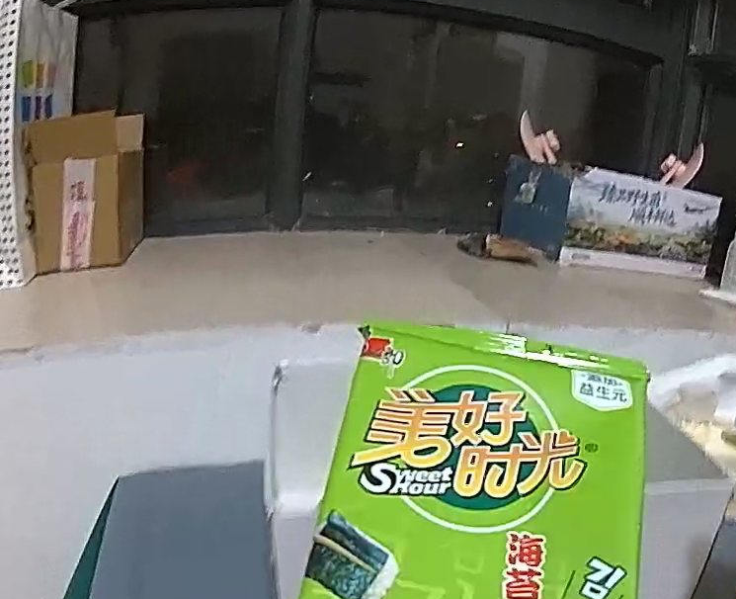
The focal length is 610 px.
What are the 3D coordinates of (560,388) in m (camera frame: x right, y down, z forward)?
(0.047, 0.021, 0.143)

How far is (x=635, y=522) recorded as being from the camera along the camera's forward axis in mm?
114

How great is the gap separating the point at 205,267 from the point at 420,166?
484 mm

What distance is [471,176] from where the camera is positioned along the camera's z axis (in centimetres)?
111.5

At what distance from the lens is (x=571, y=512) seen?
0.117m

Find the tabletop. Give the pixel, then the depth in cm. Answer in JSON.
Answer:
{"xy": [159, 579], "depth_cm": 38.9}

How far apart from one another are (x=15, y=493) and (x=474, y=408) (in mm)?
554

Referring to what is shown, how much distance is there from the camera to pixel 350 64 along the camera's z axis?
102.9 cm

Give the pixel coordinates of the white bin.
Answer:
(683, 470)

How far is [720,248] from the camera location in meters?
0.984

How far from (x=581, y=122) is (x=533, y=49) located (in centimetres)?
17.4

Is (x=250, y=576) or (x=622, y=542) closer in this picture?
(x=622, y=542)

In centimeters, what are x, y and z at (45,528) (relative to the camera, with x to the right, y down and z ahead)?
(-33.9, 20.5, 52.9)

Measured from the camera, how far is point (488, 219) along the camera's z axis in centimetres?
114.1

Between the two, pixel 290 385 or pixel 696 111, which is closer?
pixel 290 385

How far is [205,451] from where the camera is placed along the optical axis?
1.798 ft

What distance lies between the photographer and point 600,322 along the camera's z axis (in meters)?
0.620

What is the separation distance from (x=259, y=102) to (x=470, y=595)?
101.9 centimetres

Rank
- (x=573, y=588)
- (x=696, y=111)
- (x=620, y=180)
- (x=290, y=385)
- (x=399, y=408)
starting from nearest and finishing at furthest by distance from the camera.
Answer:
1. (x=573, y=588)
2. (x=399, y=408)
3. (x=290, y=385)
4. (x=620, y=180)
5. (x=696, y=111)
